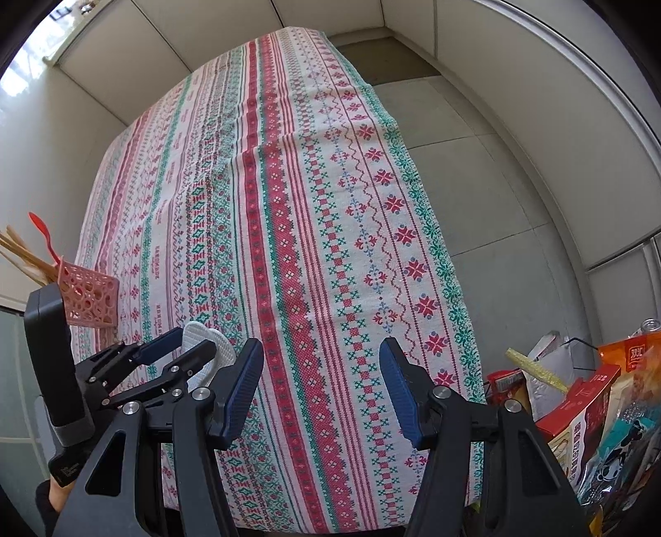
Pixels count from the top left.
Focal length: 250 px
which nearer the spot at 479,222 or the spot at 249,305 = The spot at 249,305.
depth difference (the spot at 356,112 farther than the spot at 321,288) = 31 millimetres.
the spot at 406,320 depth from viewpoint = 178 millimetres.
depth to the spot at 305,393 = 185 millimetres.
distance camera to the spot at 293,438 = 179 millimetres.
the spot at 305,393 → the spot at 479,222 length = 515 millimetres.
